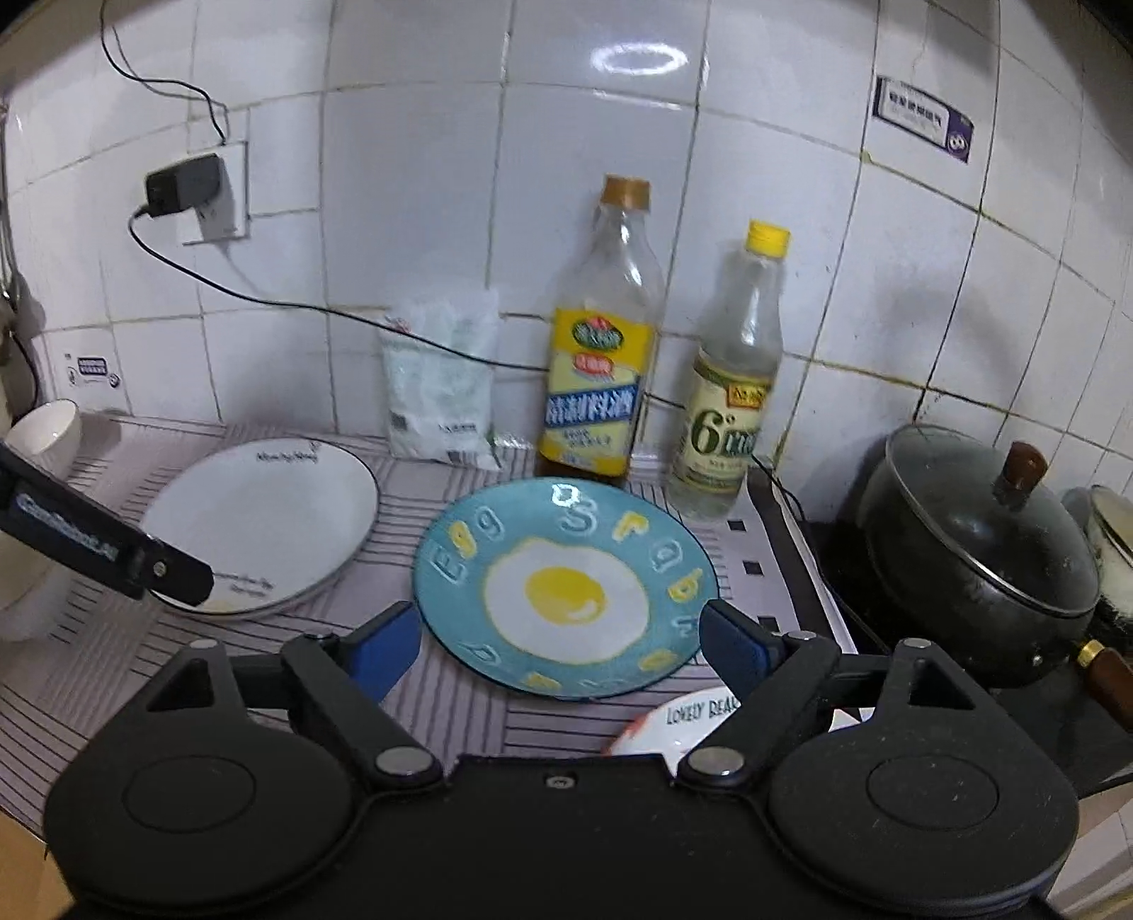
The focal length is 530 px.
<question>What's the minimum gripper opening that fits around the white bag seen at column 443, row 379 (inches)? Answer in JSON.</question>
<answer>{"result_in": 3.6}</answer>
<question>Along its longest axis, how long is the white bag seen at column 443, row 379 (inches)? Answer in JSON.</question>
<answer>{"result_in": 5.4}</answer>
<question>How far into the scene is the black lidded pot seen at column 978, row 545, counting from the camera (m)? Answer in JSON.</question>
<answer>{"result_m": 0.278}</answer>
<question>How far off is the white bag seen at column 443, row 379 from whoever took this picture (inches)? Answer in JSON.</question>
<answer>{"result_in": 16.2}</answer>
